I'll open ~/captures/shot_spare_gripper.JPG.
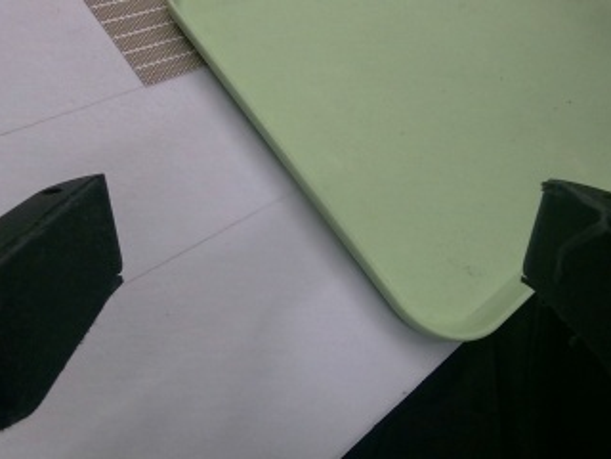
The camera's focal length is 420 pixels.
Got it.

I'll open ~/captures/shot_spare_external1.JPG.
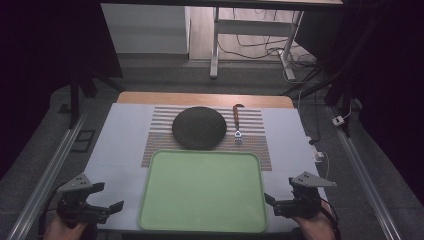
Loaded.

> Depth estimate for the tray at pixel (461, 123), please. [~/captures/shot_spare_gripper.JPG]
~10.2 in
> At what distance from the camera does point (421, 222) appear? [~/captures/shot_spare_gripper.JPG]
~8.6 in
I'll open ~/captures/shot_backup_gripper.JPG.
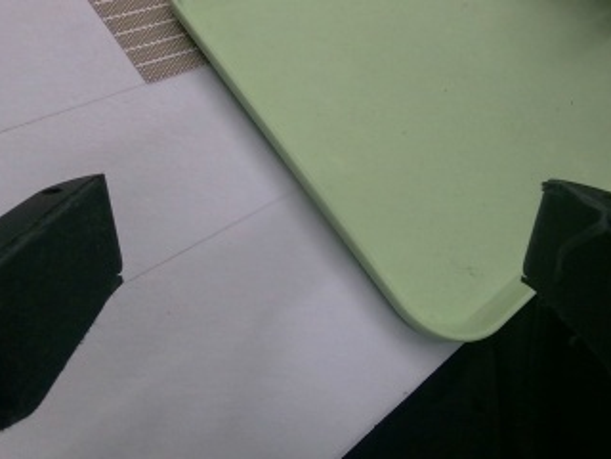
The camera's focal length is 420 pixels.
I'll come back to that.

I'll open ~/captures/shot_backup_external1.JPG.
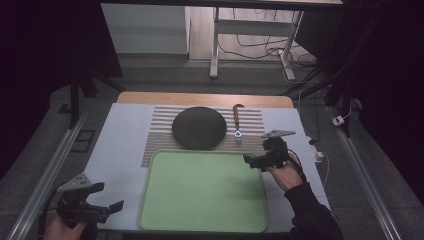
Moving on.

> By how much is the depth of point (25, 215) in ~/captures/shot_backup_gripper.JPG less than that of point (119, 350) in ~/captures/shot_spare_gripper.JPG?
3.6 in
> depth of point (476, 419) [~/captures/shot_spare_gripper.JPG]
~7.2 in
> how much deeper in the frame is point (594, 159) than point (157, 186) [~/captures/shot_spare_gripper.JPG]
~3.2 in
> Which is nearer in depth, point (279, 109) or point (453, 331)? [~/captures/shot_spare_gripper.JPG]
Point (453, 331)
